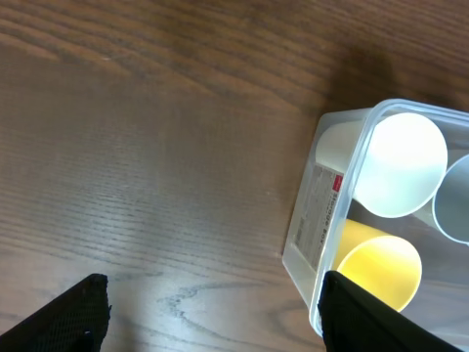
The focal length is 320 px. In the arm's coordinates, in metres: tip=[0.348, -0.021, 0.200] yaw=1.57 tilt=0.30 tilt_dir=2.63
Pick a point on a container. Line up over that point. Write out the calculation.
Container: pixel (462, 306)
Going straight down, the gripper lands at: (172, 170)
Error right in the image ≈ 0.349 m
Error up in the image ≈ -0.174 m
Image right, in the arm's axes = (cos(yaw), sin(yaw)) = (cos(1.57), sin(1.57)) = (0.001, 1.000)
Image up, in the arm's axes = (-sin(yaw), cos(yaw)) = (-1.000, 0.001)
Move = error right · image right + error up · image up = 0.349 · (0.001, 1.000) + (-0.174) · (-1.000, 0.001) = (0.174, 0.349) m
Goal = tip + move = (0.348, -0.021) + (0.174, 0.349) = (0.522, 0.328) m
Length of the move = √(0.174² + 0.349²) = 0.390 m
Already lined up (within 0.02 m)? 0.390 ≥ 0.02, so no
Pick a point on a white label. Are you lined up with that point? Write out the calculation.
White label: pixel (325, 182)
Going straight down, the gripper lands at: (172, 170)
Error right in the image ≈ 0.122 m
Error up in the image ≈ -0.002 m
Image right, in the arm's axes = (cos(yaw), sin(yaw)) = (cos(1.57), sin(1.57)) = (0.001, 1.000)
Image up, in the arm's axes = (-sin(yaw), cos(yaw)) = (-1.000, 0.001)
Move = error right · image right + error up · image up = 0.122 · (0.001, 1.000) + (-0.002) · (-1.000, 0.001) = (0.002, 0.122) m
Goal = tip + move = (0.348, -0.021) + (0.002, 0.122) = (0.350, 0.101) m
Length of the move = √(0.002² + 0.122²) = 0.122 m
Lined up (within 0.02 m)? 0.122 ≥ 0.02, so no
